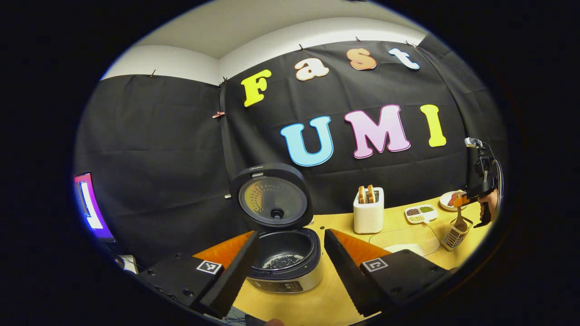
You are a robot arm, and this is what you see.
The spot at pixel <238, 230> to the white toaster located at <368, 210>, how far? Answer in a sentence. -> It's about 95.3 centimeters.
what depth is the white toaster located at <368, 210> at
Tell me briefly. -> Roughly 48.2 centimeters from the viewpoint.
Need depth of the spot at pixel <205, 77> from the camera. Tell me briefly. -> About 109.2 centimeters from the camera.
Checking: how far is the spot at pixel <393, 220> from the spot at pixel <232, 140>? Tell me briefly. -> Approximately 122.4 centimeters.
Estimate how far from the lens the spot at pixel <393, 220> is. Answer in a sentence. -> Its depth is about 50.3 centimeters.
Tell me which of the spot at pixel <272, 97> and the spot at pixel <344, 83> sits nearer to the lens. Answer in a sentence. -> The closer one is the spot at pixel <344, 83>.
distance from camera to the spot at pixel <314, 165>? Tell me briefly. -> Around 88.8 centimeters.
